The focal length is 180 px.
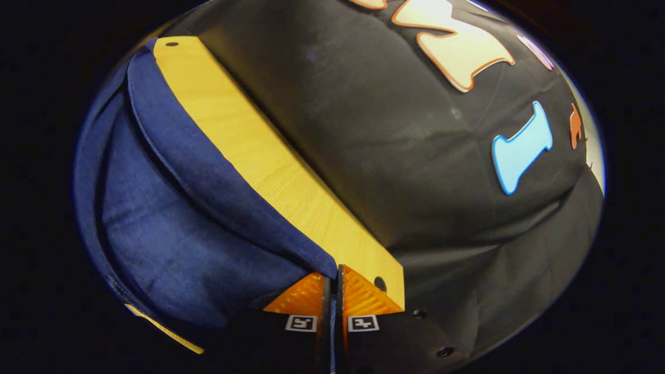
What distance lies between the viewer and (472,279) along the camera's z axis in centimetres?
42.8

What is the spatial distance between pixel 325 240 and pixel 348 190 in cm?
12.5

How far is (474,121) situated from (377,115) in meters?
0.195

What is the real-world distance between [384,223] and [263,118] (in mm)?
364

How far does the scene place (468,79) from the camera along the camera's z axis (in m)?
0.198

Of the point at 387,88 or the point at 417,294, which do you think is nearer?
the point at 387,88

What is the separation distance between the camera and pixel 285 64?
9.90 inches

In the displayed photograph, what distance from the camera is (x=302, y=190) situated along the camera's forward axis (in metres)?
0.301

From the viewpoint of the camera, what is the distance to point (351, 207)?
375mm

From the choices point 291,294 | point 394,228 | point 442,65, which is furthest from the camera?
point 394,228

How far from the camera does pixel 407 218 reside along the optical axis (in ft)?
1.193

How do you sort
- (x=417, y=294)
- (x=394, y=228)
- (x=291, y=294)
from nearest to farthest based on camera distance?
1. (x=291, y=294)
2. (x=394, y=228)
3. (x=417, y=294)

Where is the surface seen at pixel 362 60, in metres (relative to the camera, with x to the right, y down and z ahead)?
(0.048, -0.246, 0.228)

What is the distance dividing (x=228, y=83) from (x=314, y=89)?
0.197m

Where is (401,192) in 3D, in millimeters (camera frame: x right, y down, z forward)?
(134, 12, 329)

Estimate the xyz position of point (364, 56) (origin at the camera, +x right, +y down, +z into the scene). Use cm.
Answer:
(5.2, -25.3, 22.4)

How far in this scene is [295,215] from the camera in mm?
252

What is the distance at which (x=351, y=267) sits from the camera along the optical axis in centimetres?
28.0

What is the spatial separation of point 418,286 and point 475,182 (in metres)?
0.486

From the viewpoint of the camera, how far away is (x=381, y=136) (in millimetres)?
286

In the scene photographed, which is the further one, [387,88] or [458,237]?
[458,237]

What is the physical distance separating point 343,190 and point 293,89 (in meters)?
0.241

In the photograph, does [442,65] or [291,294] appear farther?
[442,65]
